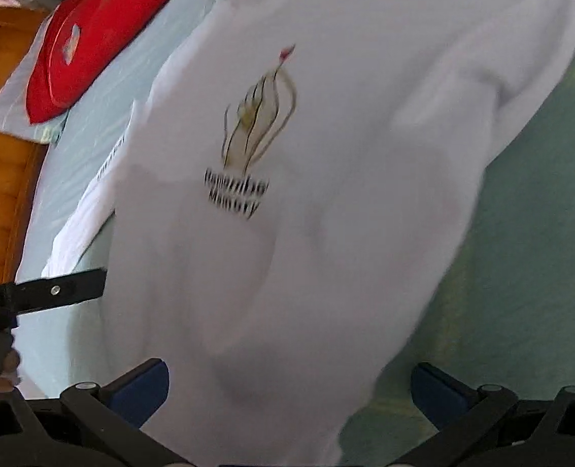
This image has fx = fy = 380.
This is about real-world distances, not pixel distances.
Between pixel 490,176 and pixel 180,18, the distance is 0.539 m.
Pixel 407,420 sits 0.144 m from the camera.
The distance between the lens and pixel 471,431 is 0.066 m.
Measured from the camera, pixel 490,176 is 0.145 m away.
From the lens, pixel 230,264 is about 0.243 m away.
